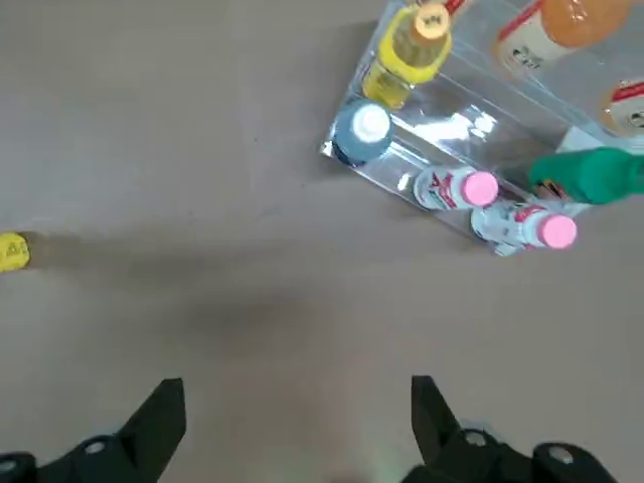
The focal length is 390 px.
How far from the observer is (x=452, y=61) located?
46.6 cm

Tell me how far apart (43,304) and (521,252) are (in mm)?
822

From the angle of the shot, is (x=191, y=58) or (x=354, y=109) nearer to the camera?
(x=354, y=109)

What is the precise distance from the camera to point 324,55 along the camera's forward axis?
0.608m

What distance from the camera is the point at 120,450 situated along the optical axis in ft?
0.323

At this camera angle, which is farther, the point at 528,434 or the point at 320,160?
the point at 528,434

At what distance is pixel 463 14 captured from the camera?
0.425 metres

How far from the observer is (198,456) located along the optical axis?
70.8 centimetres

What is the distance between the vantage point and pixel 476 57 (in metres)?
0.430

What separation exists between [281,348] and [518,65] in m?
0.537

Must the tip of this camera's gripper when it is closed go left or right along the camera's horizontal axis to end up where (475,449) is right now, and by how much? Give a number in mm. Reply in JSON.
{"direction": "right", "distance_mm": 45}

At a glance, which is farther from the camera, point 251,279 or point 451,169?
point 251,279

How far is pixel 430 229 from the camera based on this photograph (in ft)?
2.143

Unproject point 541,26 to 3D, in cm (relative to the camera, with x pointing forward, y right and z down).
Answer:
(33.1, 18.7, -18.6)

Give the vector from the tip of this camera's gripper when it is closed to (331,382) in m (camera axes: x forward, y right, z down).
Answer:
(0.535, 0.023, 0.193)

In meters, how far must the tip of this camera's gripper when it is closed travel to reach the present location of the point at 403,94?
0.392

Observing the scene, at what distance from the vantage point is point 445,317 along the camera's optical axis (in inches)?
26.61

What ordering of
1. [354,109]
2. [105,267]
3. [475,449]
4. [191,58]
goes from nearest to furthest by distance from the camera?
[475,449] < [354,109] < [191,58] < [105,267]

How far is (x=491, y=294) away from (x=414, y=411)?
597mm

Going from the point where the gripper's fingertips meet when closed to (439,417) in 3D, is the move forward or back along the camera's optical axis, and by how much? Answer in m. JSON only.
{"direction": "back", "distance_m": 0.047}

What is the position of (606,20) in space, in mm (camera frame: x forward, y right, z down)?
(297, 216, -170)

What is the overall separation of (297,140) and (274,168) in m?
0.059

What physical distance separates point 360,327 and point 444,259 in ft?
0.606

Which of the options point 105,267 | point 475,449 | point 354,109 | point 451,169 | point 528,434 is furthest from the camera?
point 528,434

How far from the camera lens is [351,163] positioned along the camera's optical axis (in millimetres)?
607

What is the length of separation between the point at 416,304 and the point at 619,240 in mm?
361

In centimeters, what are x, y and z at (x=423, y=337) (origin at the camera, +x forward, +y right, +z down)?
(68.1, 17.5, 16.5)
